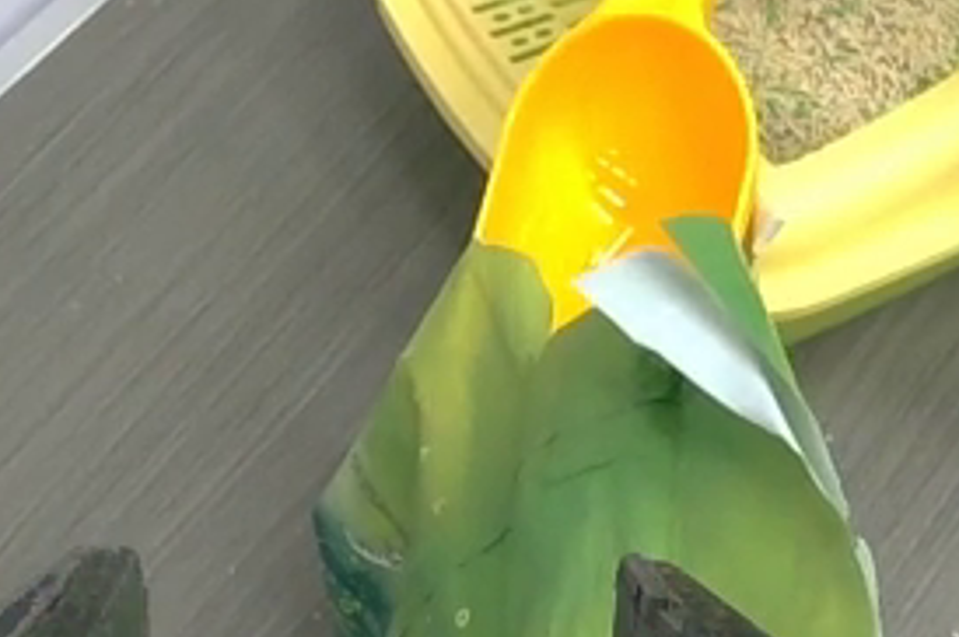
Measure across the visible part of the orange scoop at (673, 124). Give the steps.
Real size: about 5.4 cm
Edges: (561, 43), (753, 182)
Apparent size = sqrt((753 - 561)^2 + (182 - 43)^2) = 237 px
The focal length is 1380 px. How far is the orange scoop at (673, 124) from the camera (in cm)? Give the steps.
Distance = focal length * real size / apparent size = 1380 * 5.4 / 237 = 31.4 cm
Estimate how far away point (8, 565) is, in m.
0.510
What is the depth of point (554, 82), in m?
0.317
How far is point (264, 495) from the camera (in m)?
0.512
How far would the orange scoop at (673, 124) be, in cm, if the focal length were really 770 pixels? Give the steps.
Distance = focal length * real size / apparent size = 770 * 5.4 / 237 = 17.5 cm
